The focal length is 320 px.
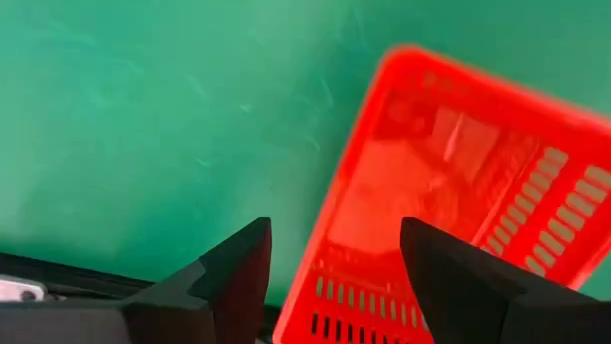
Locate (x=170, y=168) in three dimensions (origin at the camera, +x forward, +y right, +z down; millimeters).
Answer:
(198, -83, -2)

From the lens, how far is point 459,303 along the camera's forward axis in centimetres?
7.1

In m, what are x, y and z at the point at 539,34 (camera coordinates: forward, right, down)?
(0.158, 0.115, -0.068)

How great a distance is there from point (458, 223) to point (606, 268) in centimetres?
10.3

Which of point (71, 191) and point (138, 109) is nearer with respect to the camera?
point (138, 109)

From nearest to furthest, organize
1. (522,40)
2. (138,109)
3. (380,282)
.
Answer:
(522,40) → (138,109) → (380,282)

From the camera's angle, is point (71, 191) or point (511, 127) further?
point (71, 191)

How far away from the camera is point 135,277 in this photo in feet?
0.759

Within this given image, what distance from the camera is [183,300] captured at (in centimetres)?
5.2

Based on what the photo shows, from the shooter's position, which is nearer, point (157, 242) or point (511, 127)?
point (511, 127)

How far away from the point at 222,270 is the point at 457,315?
2.09 inches

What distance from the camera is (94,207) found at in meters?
0.213

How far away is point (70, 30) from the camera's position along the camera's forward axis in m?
0.174

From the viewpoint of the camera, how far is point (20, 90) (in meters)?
0.188

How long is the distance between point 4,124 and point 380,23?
0.229 metres

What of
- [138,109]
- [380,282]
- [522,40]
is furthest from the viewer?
[380,282]

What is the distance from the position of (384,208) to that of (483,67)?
9.1cm

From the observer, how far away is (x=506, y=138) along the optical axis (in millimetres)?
167

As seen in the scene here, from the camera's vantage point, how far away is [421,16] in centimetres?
15.9

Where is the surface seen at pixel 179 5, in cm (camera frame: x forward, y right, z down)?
(16.6, -6.5, -8.6)

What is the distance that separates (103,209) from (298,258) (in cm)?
13.3

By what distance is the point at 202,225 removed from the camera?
0.693ft

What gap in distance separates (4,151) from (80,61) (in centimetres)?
8.4
